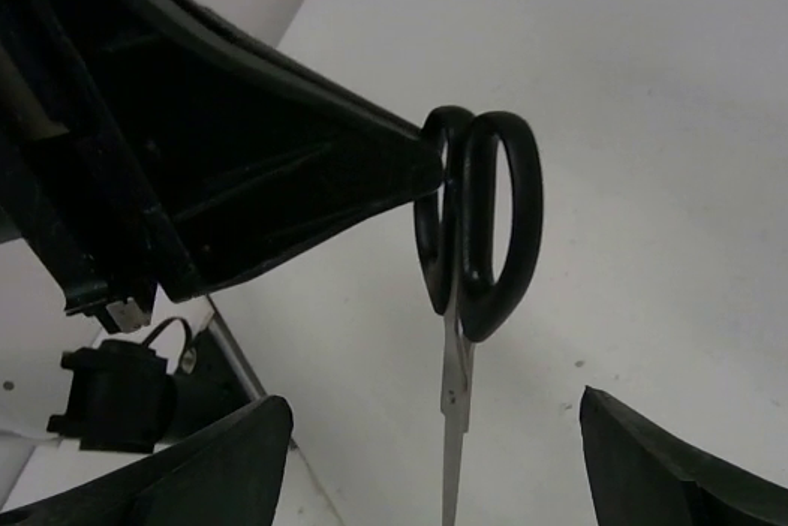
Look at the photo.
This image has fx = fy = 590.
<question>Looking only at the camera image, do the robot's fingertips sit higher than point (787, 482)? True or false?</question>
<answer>True</answer>
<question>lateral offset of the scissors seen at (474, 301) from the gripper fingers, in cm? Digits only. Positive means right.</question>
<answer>+1.0</answer>
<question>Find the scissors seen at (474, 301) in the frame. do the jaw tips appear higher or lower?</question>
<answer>Lower</answer>
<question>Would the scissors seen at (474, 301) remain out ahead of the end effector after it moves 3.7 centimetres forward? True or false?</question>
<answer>False</answer>
